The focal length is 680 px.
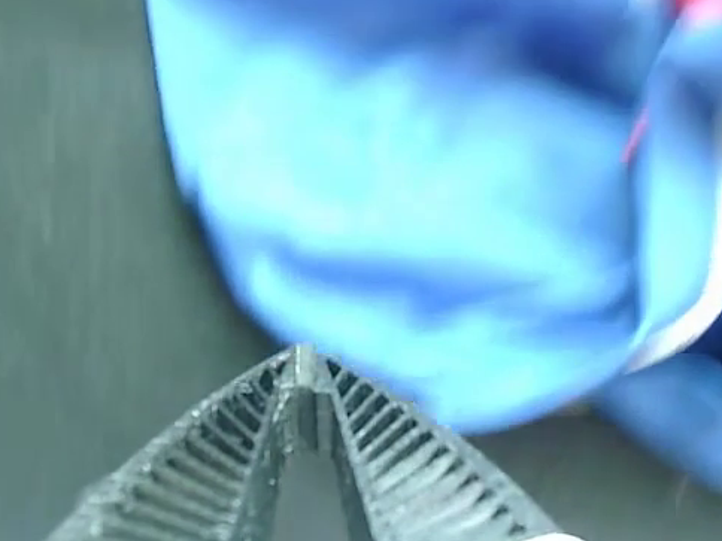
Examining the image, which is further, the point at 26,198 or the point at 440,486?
the point at 26,198

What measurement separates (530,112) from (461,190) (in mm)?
39

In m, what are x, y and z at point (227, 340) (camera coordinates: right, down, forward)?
(-0.038, 0.020, 0.193)

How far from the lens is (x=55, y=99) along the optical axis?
0.682 feet

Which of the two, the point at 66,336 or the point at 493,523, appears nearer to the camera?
the point at 493,523

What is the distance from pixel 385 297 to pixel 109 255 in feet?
0.263

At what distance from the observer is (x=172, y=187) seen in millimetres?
206

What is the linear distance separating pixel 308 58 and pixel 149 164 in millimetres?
61

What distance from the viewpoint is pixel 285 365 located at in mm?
124

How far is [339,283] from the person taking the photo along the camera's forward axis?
19.4 centimetres

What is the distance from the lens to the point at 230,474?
9.5cm

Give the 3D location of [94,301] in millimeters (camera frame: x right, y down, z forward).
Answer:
(-74, 9, 192)

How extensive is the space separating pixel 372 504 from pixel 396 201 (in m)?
0.124

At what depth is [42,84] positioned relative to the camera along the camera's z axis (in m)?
0.208

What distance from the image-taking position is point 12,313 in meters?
0.187

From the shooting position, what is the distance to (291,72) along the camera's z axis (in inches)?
8.63
